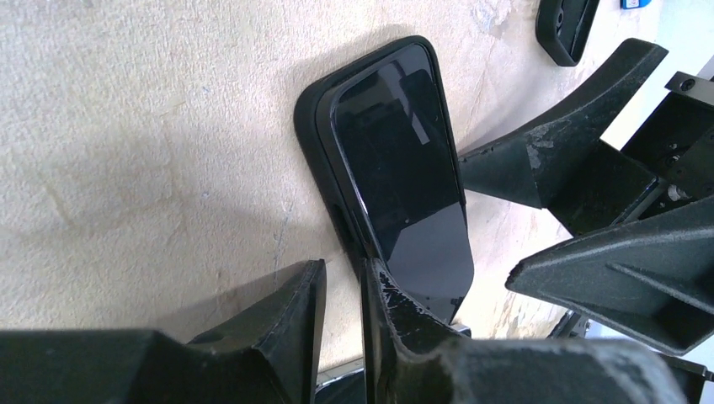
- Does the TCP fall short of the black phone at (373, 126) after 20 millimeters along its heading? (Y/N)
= Y.
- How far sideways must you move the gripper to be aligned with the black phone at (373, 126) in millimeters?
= right 12
